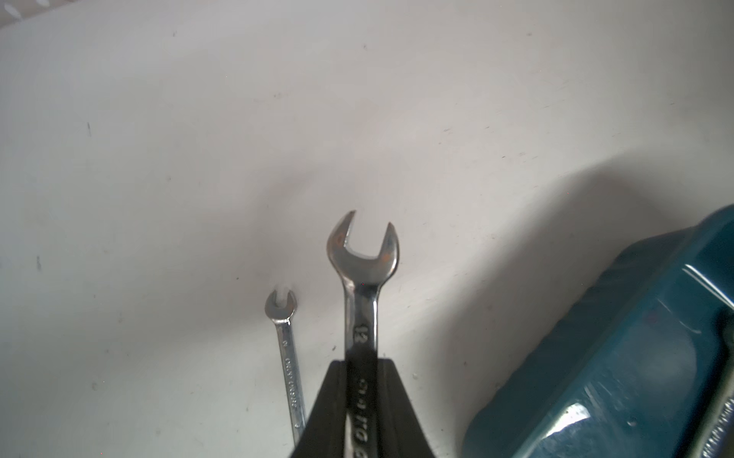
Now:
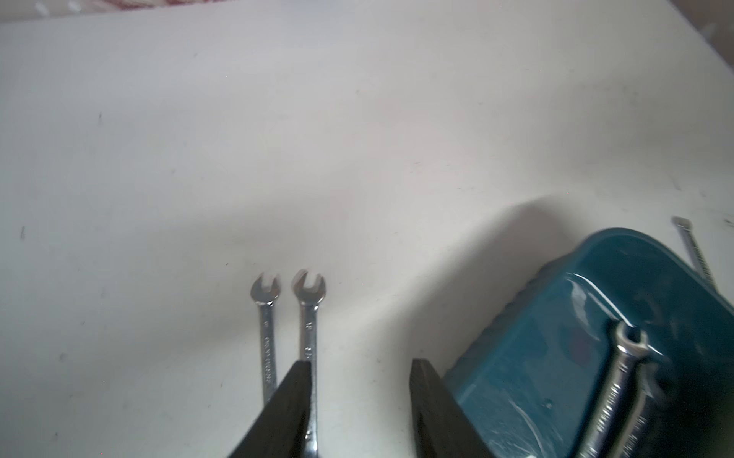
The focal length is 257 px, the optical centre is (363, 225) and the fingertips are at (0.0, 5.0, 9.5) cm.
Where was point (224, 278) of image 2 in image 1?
[237, 293]
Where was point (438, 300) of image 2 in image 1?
[483, 303]
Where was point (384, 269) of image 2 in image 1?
[413, 269]
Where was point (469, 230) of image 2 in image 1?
[517, 211]
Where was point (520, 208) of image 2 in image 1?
[584, 175]
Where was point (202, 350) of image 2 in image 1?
[222, 374]
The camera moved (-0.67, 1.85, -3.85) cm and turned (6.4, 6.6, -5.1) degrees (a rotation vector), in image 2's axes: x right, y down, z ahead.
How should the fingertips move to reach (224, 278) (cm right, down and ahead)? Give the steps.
In image 1: (237, 293)
Lens distortion: small
Corrected for the turn = (237, 293) rotated by (-6.4, -6.6, 5.1) degrees = (185, 316)
Shift in x = 185 - 224 = -39 px
Pixels from centre = 185 - 363 = -178 px
Depth = (focal length × move right - pixels from centre × move ahead) / shift = (257 × (-0.67) - (-178) × (-3.85)) / (-39) = (-172.19 - 685.3) / (-39) = -857.49 / (-39) = 22.0 cm
Right of the camera ≈ -11.9 cm
Down from the camera ≈ 4.3 cm
From the fingertips = (right, down, depth) - fingertips = (-11.9, 4.3, 22.0) - (0.0, 5.0, 9.5) = (-11.9, -0.7, 12.5) cm
Is that point where the fingertips would close? no
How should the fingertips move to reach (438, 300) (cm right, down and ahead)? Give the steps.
In image 1: (483, 303)
Lens distortion: small
Corrected for the turn = (483, 303) rotated by (-6.4, -6.6, 5.1) degrees = (444, 340)
Shift in y = 340 - 300 = 40 px
Pixels from centre = 340 - 225 = 115 px
Depth = (focal length × move down - pixels from centre × move ahead) / shift = (257 × 1.85 - 115 × (-3.85)) / 40 = (475.45 - (-442.75)) / 40 = 918.2 / 40 = 23.0 cm
Right of the camera ≈ 6.6 cm
Down from the camera ≈ 6.3 cm
From the fingertips = (right, down, depth) - fingertips = (6.6, 6.3, 23.0) - (0.0, 5.0, 9.5) = (6.6, 1.3, 13.5) cm
Is that point where the fingertips would close? no
